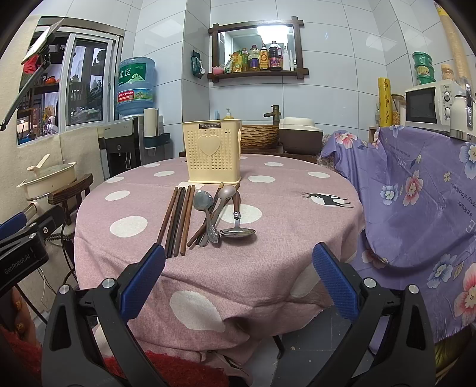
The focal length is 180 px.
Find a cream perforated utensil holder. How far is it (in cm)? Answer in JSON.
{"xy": [212, 143], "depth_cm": 41.9}
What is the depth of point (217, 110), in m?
1.335
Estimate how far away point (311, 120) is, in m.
0.817
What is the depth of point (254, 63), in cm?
108.4
